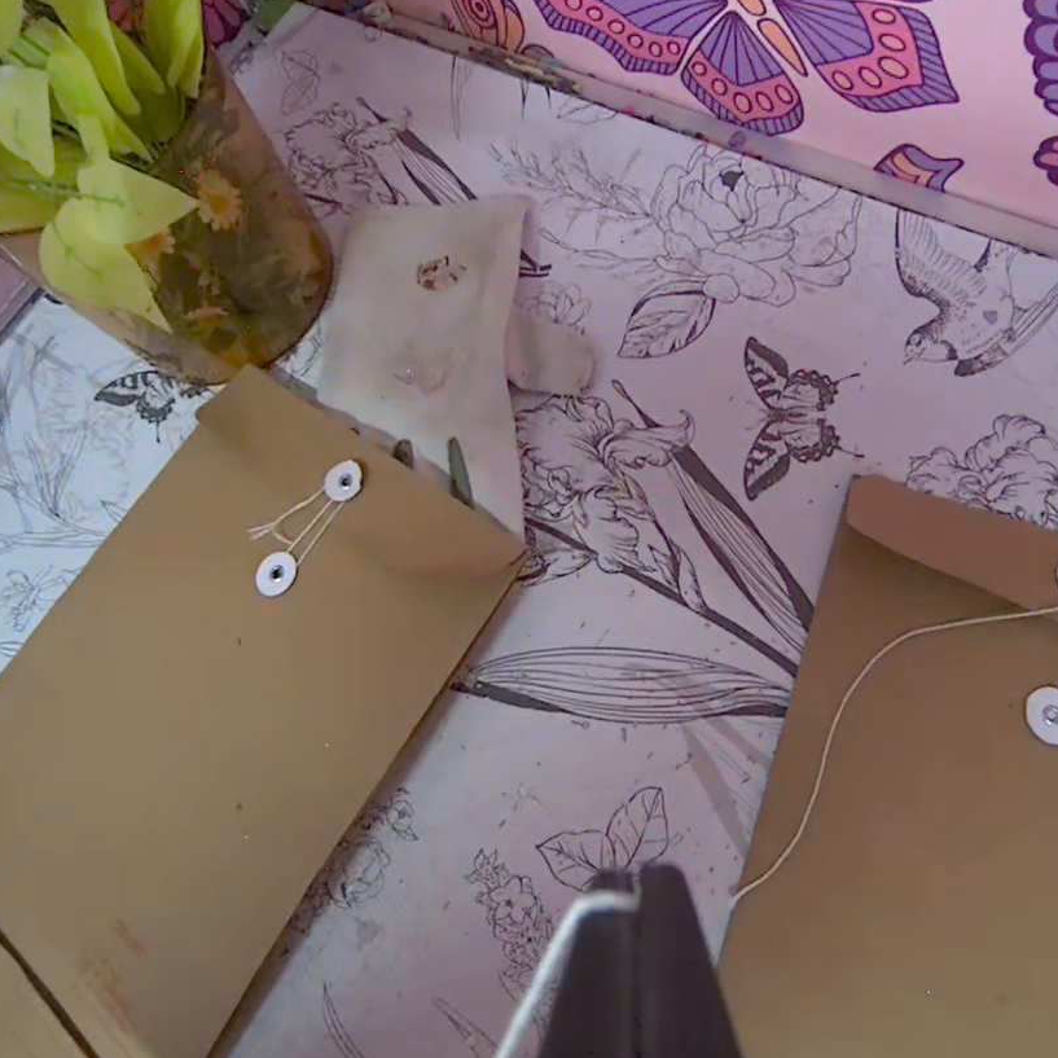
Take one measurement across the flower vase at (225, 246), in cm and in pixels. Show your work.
Real span: about 14.3 cm
Endpoints: (152, 364), (280, 158)
Span in pixels = sqrt((280 - 152)^2 + (364 - 158)^2) = 243 px
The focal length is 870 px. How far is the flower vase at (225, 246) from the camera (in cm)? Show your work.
Distance from the camera = focal length * real span / span in pixels = 870 * 14.3 / 243 = 51.2 cm
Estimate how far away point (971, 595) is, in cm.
44.6
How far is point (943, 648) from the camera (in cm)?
43.7
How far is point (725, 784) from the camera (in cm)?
42.8
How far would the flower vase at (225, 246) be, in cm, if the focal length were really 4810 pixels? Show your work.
Distance from the camera = focal length * real span / span in pixels = 4810 * 14.3 / 243 = 283.1 cm
